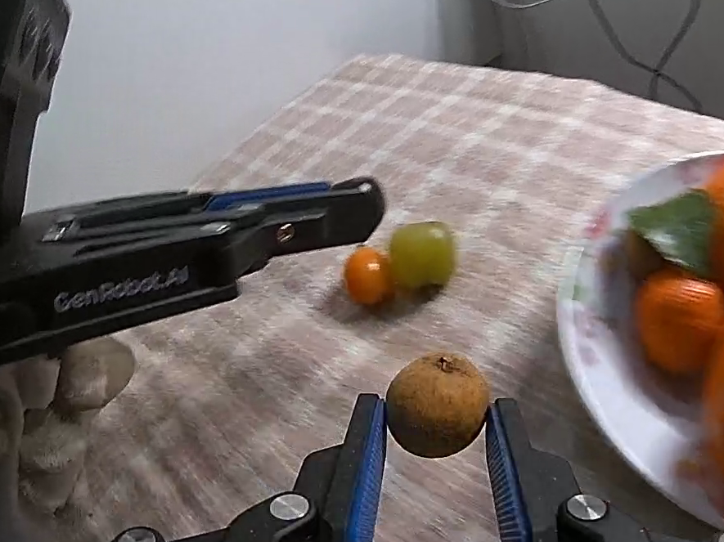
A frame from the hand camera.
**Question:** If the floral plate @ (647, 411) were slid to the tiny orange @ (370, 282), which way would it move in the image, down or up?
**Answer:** up

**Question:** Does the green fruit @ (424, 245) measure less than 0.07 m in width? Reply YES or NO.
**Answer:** YES

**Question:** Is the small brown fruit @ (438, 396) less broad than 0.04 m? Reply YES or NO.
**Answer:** YES

